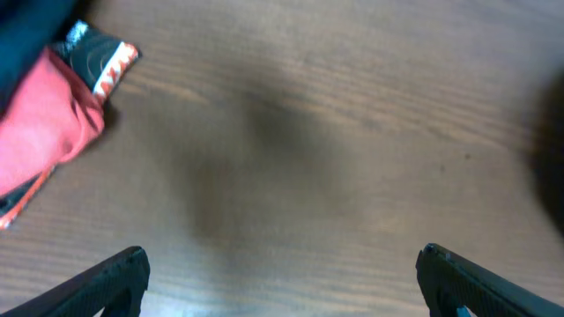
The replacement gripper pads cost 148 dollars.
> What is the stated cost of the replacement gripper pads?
The stated cost is 148 dollars.
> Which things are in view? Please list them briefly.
Wooden surface, pink and dark fabric, gripper tips, dark object.
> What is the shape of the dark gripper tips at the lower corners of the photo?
They are elongated and taper to blunt, rounded ends.
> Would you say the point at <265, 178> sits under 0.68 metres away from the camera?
Yes.
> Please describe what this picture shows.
The picture shows a brown wooden surface with pink and dark patterned fabric at the upper left, a dark object at the right edge, and two dark gripper tips at the lower corners.
